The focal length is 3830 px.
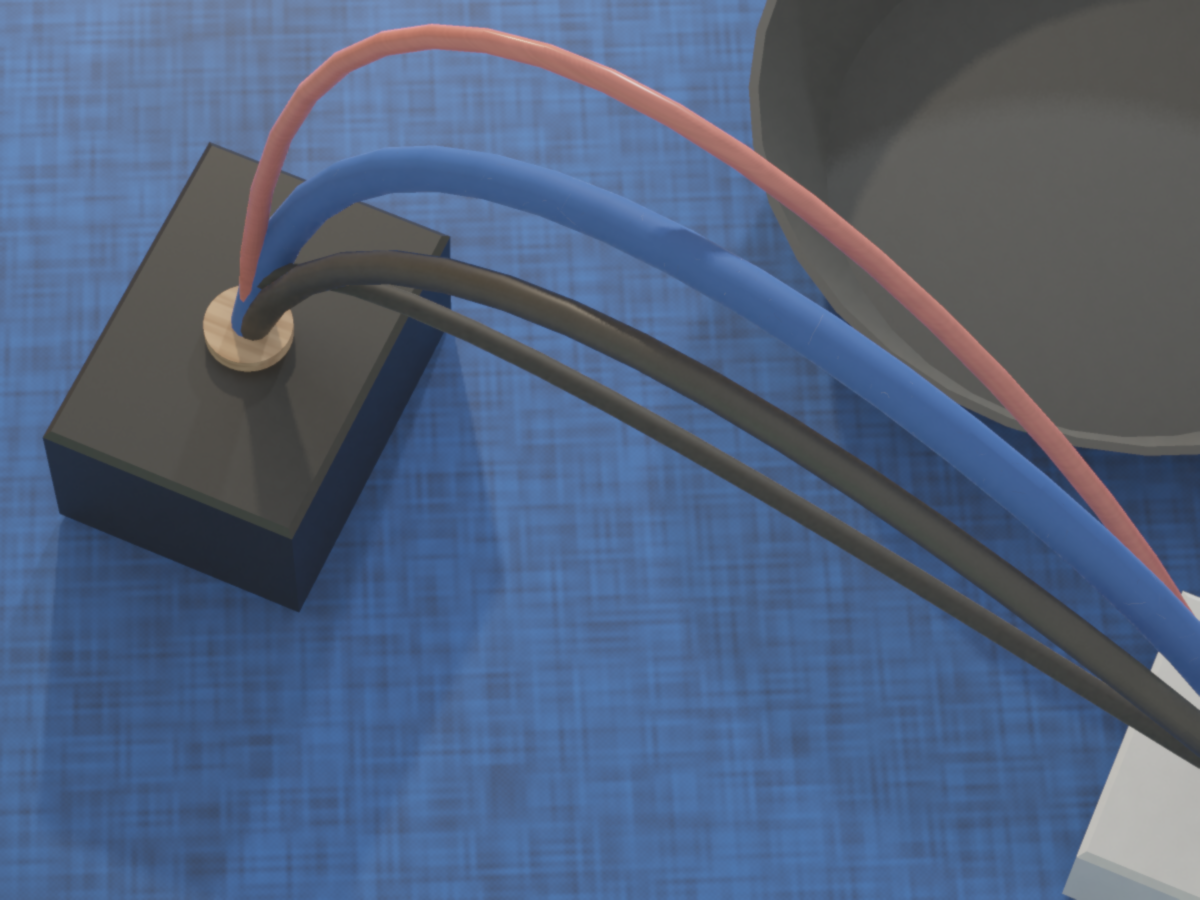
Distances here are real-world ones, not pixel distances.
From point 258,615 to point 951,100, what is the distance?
281mm

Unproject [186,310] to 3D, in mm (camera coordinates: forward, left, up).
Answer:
(1124, 121, 41)

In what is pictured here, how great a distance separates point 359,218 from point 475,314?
0.07m

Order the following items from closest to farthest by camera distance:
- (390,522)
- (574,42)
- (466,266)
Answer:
(466,266), (390,522), (574,42)

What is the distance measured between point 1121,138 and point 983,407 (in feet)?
0.45

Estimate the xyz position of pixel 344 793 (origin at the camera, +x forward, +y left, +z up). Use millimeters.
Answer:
(1116, 74, -100)

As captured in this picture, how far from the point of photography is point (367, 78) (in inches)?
48.29

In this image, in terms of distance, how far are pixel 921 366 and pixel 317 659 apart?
201 millimetres

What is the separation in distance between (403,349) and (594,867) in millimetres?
164

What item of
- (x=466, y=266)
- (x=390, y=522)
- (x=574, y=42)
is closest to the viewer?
(x=466, y=266)

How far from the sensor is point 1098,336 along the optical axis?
3.895ft

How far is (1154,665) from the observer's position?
1.11 metres

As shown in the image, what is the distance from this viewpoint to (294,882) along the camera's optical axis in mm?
1103

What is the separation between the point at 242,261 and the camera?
1093mm

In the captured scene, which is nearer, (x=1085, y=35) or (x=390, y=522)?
(x=390, y=522)

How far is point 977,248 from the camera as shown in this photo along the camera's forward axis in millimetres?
1200

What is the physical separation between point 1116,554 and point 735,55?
364 millimetres

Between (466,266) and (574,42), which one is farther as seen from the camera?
(574,42)

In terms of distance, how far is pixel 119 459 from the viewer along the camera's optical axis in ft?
3.61

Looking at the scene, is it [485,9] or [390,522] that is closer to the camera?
[390,522]

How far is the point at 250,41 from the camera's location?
4.040 ft

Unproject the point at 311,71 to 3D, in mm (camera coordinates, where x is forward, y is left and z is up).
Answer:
(1227, 92, 121)

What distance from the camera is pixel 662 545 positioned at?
115.5 centimetres
